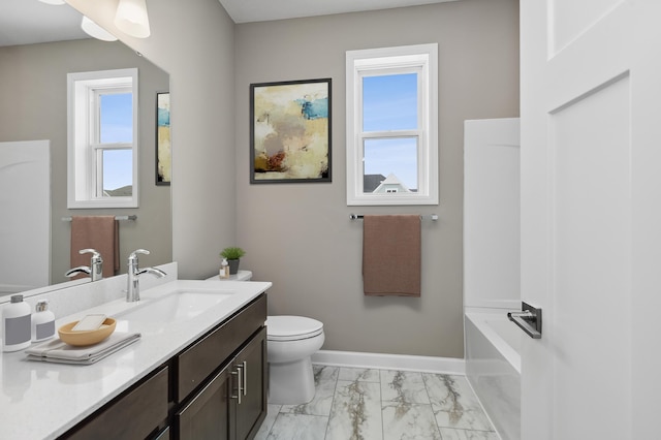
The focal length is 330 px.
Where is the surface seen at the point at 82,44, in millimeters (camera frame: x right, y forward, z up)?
(-1013, 1327, 714)

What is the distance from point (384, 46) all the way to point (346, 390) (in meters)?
2.52

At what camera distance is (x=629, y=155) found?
571 mm

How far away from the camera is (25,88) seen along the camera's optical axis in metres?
1.11

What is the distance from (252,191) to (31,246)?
1.65 meters

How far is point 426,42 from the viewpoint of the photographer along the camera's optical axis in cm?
246

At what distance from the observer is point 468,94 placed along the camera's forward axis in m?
2.42

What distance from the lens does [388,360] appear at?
2504mm

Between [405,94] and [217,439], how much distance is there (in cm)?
251

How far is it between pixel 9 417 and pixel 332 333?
85.2 inches

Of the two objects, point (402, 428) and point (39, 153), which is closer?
point (39, 153)

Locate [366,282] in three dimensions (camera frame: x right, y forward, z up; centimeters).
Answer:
(27, 251, -48)

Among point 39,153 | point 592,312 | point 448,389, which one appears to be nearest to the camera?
point 592,312

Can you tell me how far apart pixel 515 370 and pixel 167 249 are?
1.91 m

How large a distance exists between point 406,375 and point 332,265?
3.20 feet

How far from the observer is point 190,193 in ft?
6.84

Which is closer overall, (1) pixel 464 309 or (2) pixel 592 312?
(2) pixel 592 312

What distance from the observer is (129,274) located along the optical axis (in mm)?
1441

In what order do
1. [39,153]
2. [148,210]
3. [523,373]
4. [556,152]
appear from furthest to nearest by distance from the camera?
[148,210]
[39,153]
[523,373]
[556,152]

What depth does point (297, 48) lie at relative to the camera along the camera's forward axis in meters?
2.62

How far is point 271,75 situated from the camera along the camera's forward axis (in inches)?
105

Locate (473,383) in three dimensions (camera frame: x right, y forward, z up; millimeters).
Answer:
(973, 2215, -1114)

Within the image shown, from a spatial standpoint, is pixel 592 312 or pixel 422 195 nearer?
pixel 592 312
